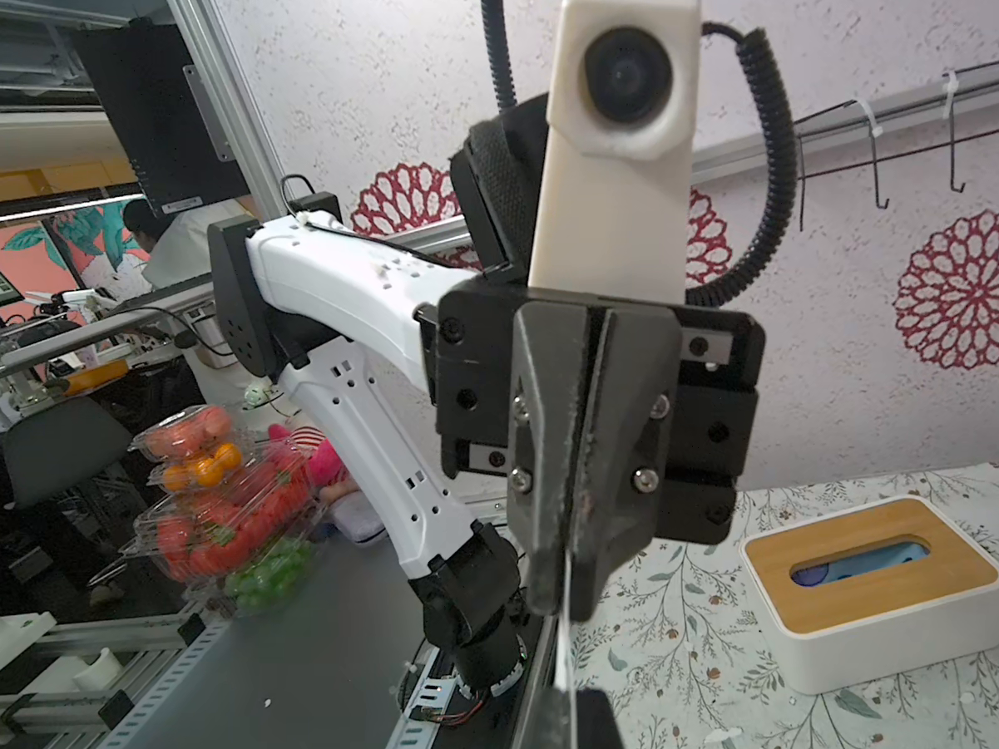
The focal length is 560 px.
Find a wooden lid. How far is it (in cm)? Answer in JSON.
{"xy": [953, 571], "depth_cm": 44.5}
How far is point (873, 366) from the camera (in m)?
0.684
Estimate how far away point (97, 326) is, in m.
0.629
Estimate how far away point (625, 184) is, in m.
0.156
